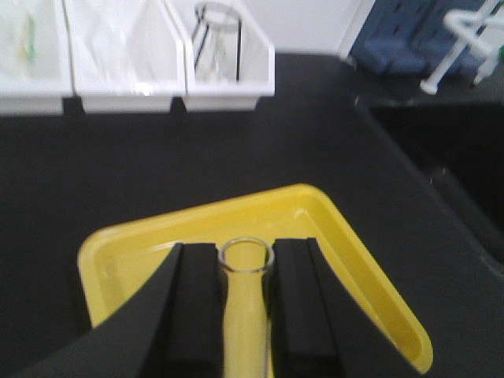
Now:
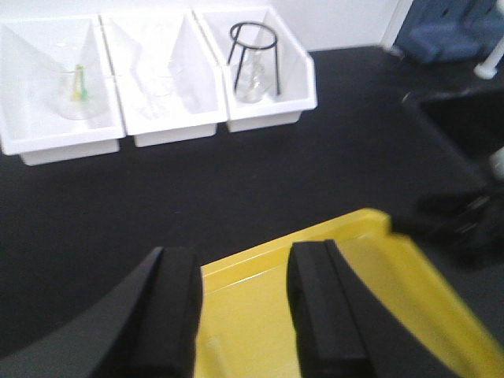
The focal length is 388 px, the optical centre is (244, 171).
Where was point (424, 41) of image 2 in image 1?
[376, 52]
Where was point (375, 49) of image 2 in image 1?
[332, 56]
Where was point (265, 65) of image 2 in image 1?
[227, 52]
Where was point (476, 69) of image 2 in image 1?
[420, 85]
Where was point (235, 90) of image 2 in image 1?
[195, 69]
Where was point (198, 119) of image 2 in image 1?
[154, 88]
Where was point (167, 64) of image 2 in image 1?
[125, 38]
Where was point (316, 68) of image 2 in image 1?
[276, 62]
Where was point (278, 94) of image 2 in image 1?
[237, 80]
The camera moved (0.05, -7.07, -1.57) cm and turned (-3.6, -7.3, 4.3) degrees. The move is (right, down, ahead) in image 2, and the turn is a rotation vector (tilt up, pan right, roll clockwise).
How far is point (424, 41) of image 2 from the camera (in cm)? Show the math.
Same point in image 1: (376, 52)
Lens distortion: small
With the camera's turn undone = (376, 52) rotated by (3.6, 7.3, -4.3) degrees = (427, 5)
Parallax in y = 5 − 41 = -36 px
Pixels from centre = 5 − 171 = -166 px
Depth = (focal length × move down − pixels from centre × move ahead) ÷ parallax = (388 × (-7.07) − (-166) × (-1.57)) ÷ (-36) = (-2743.16 − 260.62) ÷ (-36) = -3003.78 ÷ (-36) = 83.4 cm
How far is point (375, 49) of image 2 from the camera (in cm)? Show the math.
Same point in image 1: (332, 56)
Lens distortion: small
With the camera's turn undone = (332, 56) rotated by (3.6, 7.3, -4.3) degrees = (378, 15)
Parallax in y = 15 − 49 = -34 px
Pixels from centre = 15 − 171 = -156 px
Depth = (focal length × move down − pixels from centre × move ahead) ÷ parallax = (388 × (-7.07) − (-156) × (-1.57)) ÷ (-34) = (-2743.16 − 244.92) ÷ (-34) = -2988.08 ÷ (-34) = 87.9 cm
